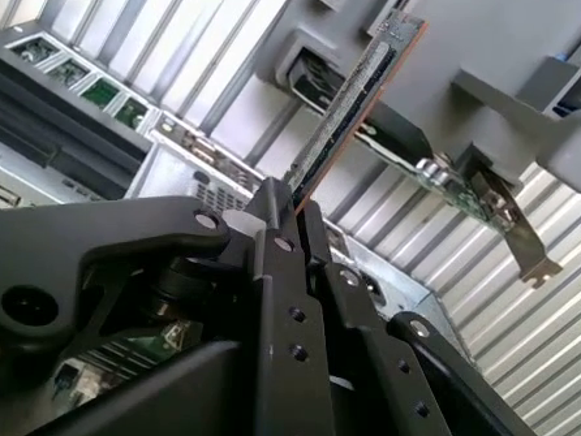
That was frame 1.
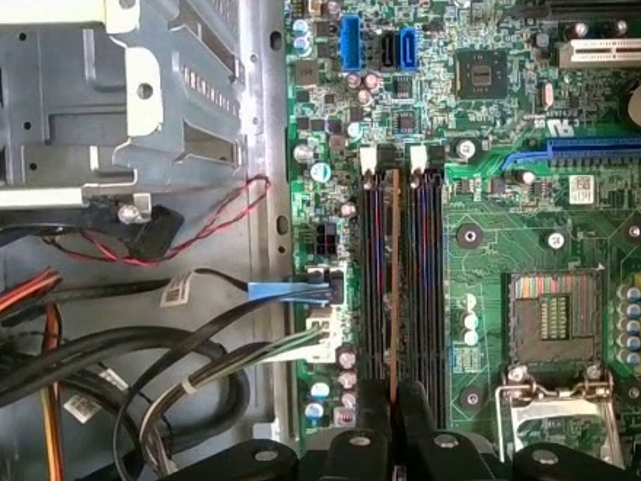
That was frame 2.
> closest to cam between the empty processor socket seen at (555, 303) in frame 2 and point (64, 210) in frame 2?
point (64, 210) in frame 2
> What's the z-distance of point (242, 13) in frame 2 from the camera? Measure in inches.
10.4
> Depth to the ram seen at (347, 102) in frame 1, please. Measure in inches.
5.7
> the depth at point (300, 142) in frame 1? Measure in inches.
14.3
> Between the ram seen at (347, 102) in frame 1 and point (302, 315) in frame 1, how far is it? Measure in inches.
2.8
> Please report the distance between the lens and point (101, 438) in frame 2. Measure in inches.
11.2
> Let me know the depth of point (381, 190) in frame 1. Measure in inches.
15.2
